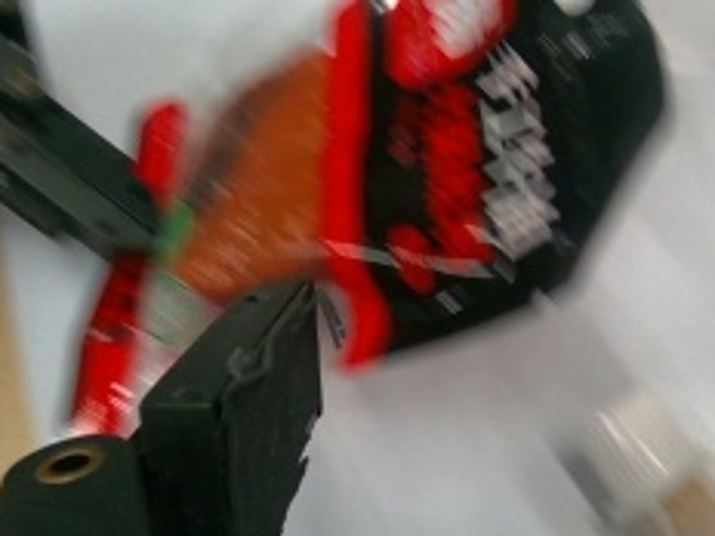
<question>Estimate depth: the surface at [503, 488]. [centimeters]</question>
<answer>Roughly 13.6cm.</answer>
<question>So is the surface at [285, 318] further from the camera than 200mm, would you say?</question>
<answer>No.</answer>
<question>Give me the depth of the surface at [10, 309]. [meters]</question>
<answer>Roughly 0.207m.</answer>
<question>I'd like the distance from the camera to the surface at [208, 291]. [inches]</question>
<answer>Roughly 6.0in.</answer>
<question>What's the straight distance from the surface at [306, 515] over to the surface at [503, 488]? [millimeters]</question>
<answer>Roughly 44mm.</answer>
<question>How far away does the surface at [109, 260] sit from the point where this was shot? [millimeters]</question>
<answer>Roughly 179mm.</answer>
